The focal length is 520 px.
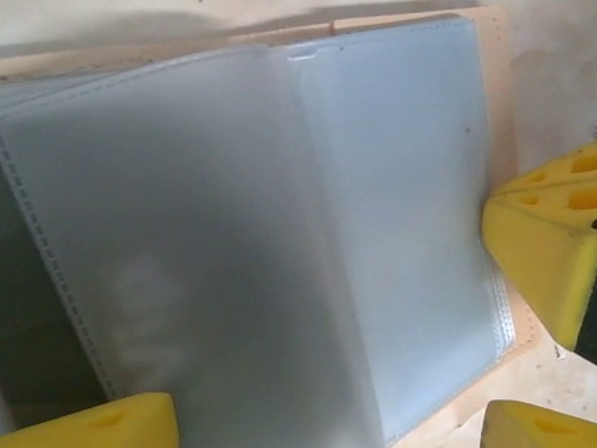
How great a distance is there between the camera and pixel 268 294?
0.330 ft

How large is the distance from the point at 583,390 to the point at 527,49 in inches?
4.74

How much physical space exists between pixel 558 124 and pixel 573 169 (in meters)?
0.04

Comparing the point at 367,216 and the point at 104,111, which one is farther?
the point at 367,216

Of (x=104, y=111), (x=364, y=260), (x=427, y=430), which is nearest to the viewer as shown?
(x=104, y=111)

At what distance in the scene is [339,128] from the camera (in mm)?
114

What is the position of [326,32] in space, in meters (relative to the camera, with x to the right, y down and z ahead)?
(0.007, -0.046, 0.124)

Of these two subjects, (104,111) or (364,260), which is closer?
(104,111)

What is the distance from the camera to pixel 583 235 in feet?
0.35

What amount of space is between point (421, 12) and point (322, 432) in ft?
0.36

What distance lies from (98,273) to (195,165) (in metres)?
0.03

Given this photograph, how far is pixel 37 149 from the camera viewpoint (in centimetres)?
8.6

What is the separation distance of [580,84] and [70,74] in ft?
0.53

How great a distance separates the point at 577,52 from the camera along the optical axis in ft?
0.56

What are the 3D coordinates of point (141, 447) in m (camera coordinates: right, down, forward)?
(-0.024, 0.034, 0.079)

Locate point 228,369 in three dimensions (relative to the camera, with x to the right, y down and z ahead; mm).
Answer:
(-13, 27, 98)

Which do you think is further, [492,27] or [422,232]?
[492,27]

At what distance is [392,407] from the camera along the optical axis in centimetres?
12.5

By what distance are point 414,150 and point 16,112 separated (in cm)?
8.4

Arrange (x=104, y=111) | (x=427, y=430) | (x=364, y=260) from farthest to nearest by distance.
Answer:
(x=427, y=430), (x=364, y=260), (x=104, y=111)

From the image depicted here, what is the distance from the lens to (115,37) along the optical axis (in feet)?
0.33

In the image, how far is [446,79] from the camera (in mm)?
131

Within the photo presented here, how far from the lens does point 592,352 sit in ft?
0.39
